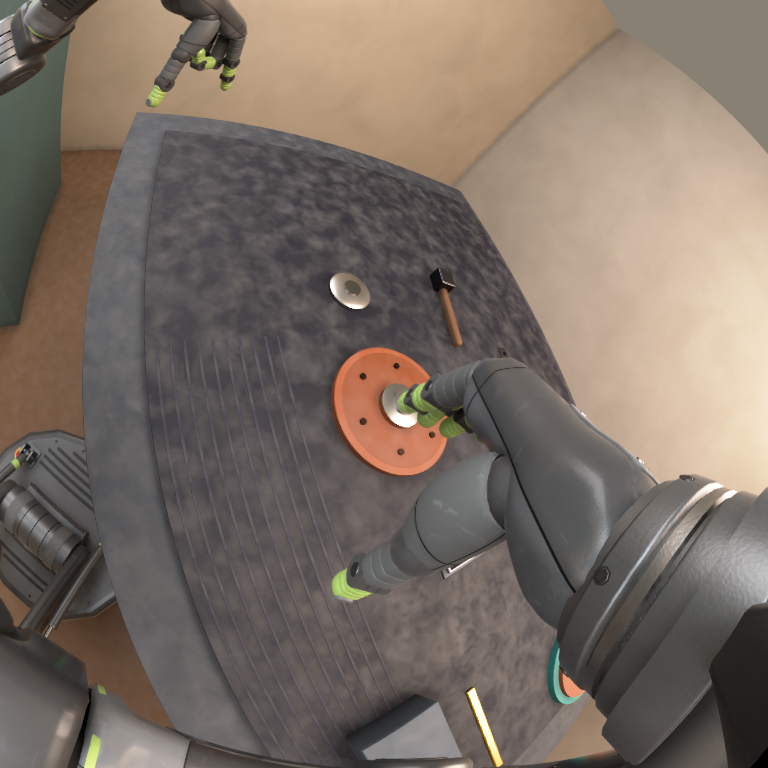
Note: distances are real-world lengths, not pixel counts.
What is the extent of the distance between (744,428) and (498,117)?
2717 mm

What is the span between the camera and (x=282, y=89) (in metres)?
1.472

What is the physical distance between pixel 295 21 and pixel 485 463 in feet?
7.207

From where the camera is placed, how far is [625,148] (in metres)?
1.528

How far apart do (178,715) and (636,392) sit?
2.411 m

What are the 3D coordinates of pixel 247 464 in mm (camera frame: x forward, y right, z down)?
(444, -186, 110)

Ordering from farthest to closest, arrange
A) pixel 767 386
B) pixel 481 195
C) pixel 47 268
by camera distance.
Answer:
1. pixel 481 195
2. pixel 767 386
3. pixel 47 268

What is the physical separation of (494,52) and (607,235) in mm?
1448

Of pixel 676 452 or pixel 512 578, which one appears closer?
pixel 512 578

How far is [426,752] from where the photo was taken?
1.008 ft

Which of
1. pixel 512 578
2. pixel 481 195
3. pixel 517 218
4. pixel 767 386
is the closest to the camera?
pixel 512 578

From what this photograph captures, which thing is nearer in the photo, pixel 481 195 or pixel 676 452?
pixel 676 452

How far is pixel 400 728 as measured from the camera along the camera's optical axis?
31.6cm

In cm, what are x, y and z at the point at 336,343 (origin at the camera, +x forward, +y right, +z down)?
(61.7, -8.5, -7.2)

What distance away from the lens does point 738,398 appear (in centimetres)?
124.1

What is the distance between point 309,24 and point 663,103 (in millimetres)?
2196

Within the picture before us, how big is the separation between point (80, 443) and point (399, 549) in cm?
101.2

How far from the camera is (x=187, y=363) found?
448 mm

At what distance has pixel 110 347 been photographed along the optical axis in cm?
39.8

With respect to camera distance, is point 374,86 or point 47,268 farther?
point 374,86

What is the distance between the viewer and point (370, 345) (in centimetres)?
66.0

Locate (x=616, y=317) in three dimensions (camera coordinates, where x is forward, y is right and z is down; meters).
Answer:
(1.839, 1.461, -0.418)

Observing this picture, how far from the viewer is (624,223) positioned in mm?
1681
